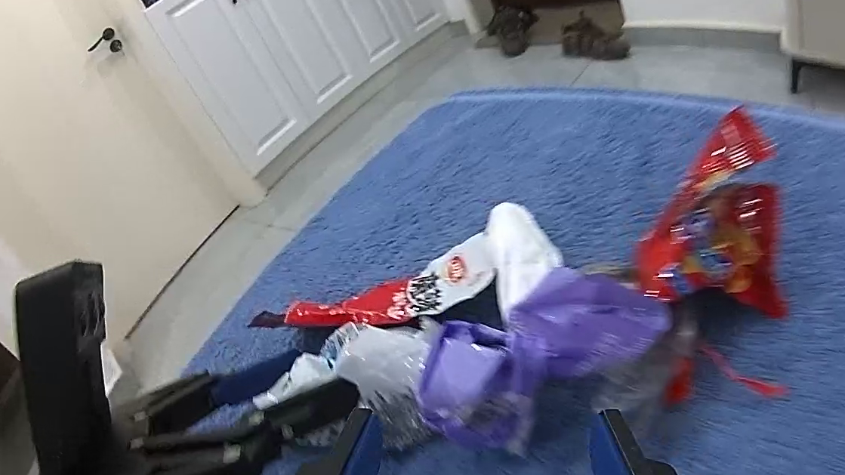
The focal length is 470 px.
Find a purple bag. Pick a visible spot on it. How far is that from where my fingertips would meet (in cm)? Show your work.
Where the fingertips would meet: at (489, 430), depth ≈ 12.9 cm
Purple bag: at (579, 322), depth ≈ 17.0 cm
Ahead = object depth - fingertip depth = 17.0 - 12.9 = 4.1 cm
Right of the fingertips ≈ 3.3 cm
Down from the fingertips ≈ -2.9 cm
Distance = sqrt(ahead^2 + right^2 + down^2) = sqrt(4.1^2 + 3.3^2 + (-2.9)^2) = 6.0 cm
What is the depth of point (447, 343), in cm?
17.6
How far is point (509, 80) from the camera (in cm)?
162.1
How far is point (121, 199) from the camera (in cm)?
133.2
